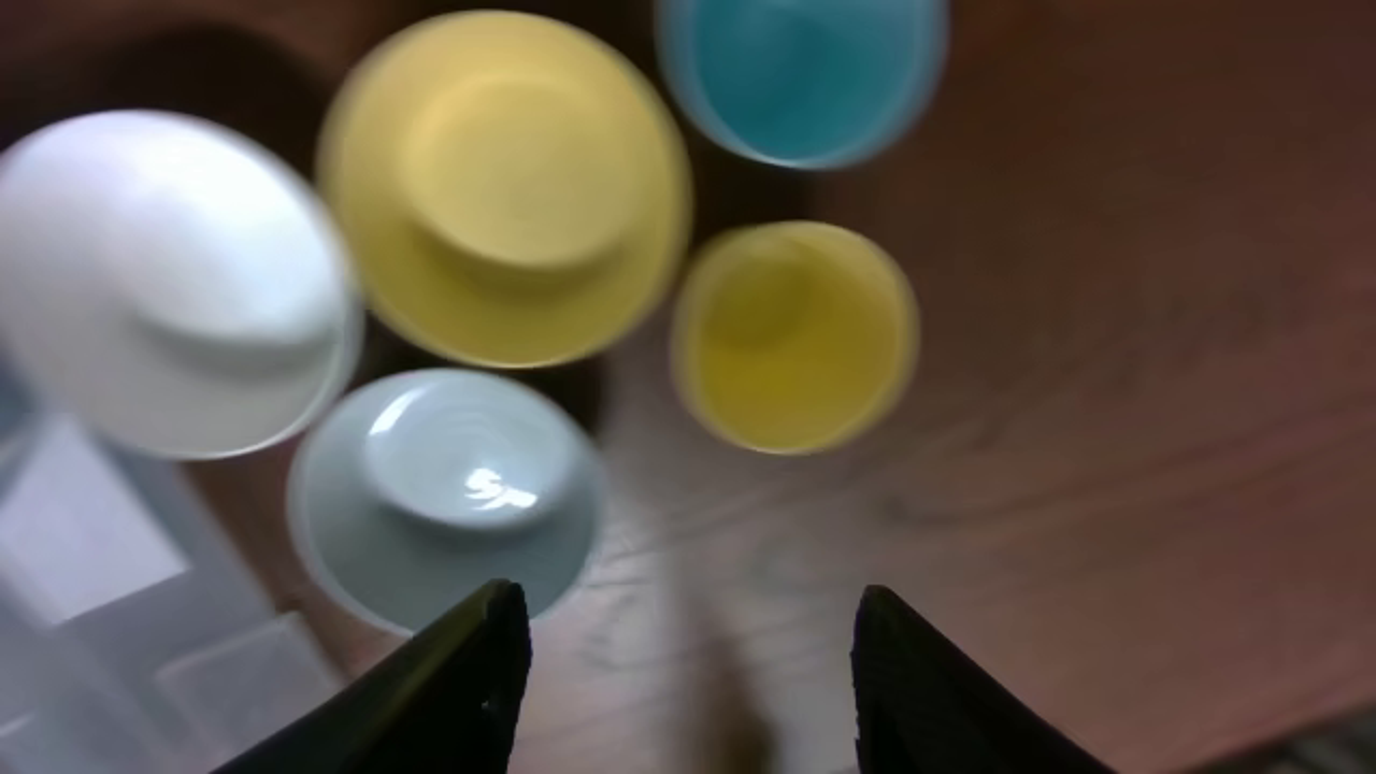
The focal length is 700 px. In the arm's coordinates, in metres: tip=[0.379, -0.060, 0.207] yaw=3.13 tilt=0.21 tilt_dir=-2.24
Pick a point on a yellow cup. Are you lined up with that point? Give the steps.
Yellow cup: pixel (796, 314)
Going straight down, the gripper lands at: (620, 333)
Gap right in the image ≈ 0.077 m
Gap up in the image ≈ 0.008 m
Image right, in the arm's axes = (cos(yaw), sin(yaw)) = (cos(3.13), sin(3.13)) = (-1.000, 0.012)
Image up, in the arm's axes = (-sin(yaw), cos(yaw)) = (-0.012, -1.000)
Move = gap right × image right + gap up × image up = 0.077 × (-1.000, 0.012) + 0.008 × (-0.012, -1.000) = (-0.077, -0.007) m
New position = tip + move = (0.379, -0.060) + (-0.077, -0.007) = (0.302, -0.067) m
Length of the move = √((-0.077)² + (-0.007)²) = 0.077 m
Lined up (within 0.02 m)? 0.077 ≥ 0.02, so no
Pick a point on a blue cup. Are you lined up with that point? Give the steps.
Blue cup: pixel (805, 76)
Going straight down, the gripper lands at: (620, 333)
Gap right in the image ≈ 0.071 m
Gap up in the image ≈ 0.103 m
Image right, in the arm's axes = (cos(yaw), sin(yaw)) = (cos(3.13), sin(3.13)) = (-1.000, 0.012)
Image up, in the arm's axes = (-sin(yaw), cos(yaw)) = (-0.012, -1.000)
Move = gap right × image right + gap up × image up = 0.071 × (-1.000, 0.012) + 0.103 × (-0.012, -1.000) = (-0.072, -0.102) m
New position = tip + move = (0.379, -0.060) + (-0.072, -0.102) = (0.307, -0.162) m
Length of the move = √((-0.072)² + (-0.102)²) = 0.125 m
Lined up (within 0.02 m)? 0.125 ≥ 0.02, so no
